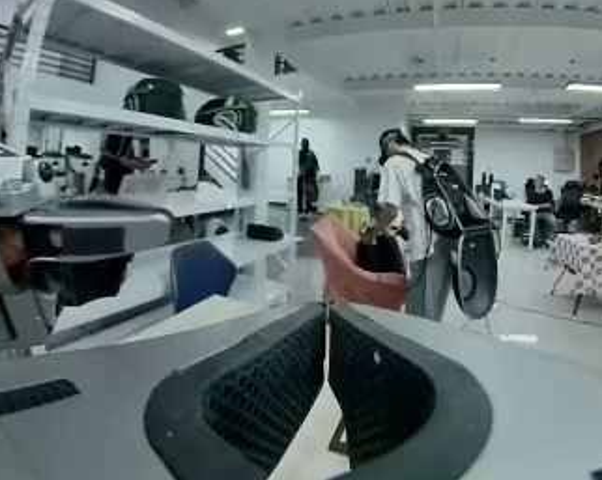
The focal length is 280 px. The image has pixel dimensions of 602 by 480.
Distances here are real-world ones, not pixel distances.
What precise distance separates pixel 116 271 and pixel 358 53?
165.20 inches

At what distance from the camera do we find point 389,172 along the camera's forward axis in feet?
5.091

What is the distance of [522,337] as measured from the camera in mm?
1955

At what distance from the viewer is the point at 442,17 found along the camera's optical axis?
196.6 cm

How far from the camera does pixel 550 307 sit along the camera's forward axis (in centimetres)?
228.9

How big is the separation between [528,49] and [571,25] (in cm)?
105.9

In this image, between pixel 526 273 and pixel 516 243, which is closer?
pixel 526 273

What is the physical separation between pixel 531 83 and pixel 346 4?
338.1cm

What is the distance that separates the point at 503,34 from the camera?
7.124 feet

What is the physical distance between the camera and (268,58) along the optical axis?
253.7 cm

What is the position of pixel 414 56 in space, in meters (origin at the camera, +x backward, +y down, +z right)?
(-3.216, -2.527, 1.599)

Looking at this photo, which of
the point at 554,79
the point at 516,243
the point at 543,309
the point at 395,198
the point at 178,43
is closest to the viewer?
the point at 178,43

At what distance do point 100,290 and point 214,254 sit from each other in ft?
4.841

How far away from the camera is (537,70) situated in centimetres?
285.5

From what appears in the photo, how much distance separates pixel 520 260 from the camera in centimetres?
365.0

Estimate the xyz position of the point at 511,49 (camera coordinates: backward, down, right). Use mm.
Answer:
(-2464, -2285, 2694)

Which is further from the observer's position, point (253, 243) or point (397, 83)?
point (397, 83)

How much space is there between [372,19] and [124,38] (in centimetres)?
241.9

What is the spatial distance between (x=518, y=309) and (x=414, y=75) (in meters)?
3.819

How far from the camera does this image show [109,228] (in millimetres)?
177

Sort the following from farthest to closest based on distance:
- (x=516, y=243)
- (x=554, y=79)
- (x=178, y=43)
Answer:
(x=516, y=243), (x=554, y=79), (x=178, y=43)

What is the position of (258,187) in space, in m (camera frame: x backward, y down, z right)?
(-2.698, -0.495, -0.412)

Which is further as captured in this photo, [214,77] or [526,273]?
[526,273]
